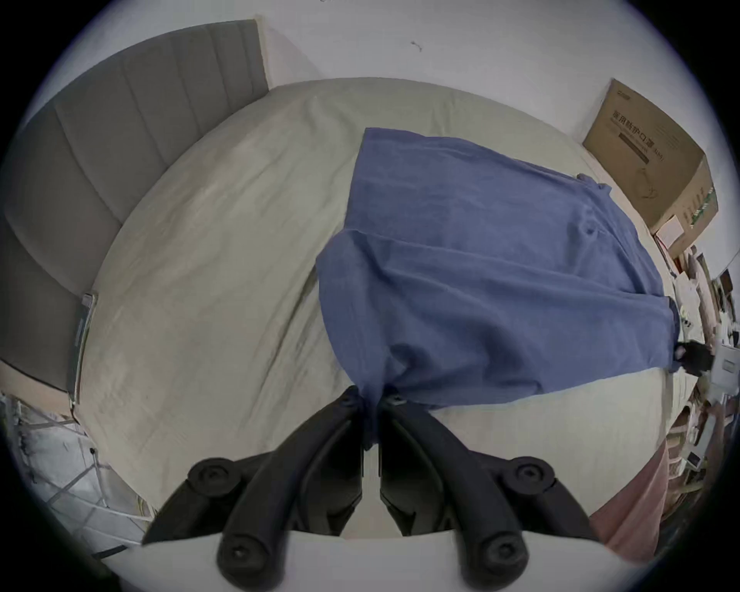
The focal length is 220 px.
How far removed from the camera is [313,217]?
19.0cm

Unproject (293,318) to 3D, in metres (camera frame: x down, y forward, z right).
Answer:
(0.015, 0.147, -0.054)

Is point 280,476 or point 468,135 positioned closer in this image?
point 280,476

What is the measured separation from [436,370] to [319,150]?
0.961ft

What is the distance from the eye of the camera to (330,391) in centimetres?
12.7

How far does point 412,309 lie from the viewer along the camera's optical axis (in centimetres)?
15.2

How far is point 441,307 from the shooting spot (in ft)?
0.496

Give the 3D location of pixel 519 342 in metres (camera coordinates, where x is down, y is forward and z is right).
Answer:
(0.034, 0.136, 0.111)

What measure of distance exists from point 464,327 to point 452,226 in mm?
99

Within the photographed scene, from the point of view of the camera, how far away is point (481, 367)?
0.134 m

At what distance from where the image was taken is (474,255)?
0.571ft

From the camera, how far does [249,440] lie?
0.109 m

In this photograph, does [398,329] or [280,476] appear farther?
[398,329]

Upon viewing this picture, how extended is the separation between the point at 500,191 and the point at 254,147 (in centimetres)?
37.0

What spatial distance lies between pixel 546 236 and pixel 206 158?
1.759 ft

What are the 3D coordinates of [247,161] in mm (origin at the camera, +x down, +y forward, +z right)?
(-198, 247, -179)

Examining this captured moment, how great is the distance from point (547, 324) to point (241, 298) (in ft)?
0.831

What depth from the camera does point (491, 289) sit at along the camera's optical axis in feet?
0.524

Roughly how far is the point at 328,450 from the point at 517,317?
6.38 inches

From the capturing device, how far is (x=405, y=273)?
0.536ft

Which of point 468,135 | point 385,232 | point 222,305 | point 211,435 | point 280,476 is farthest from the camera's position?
point 468,135

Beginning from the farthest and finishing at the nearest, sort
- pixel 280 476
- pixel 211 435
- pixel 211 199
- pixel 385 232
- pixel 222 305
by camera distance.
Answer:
pixel 211 199 → pixel 385 232 → pixel 222 305 → pixel 211 435 → pixel 280 476

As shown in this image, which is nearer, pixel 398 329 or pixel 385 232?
pixel 398 329
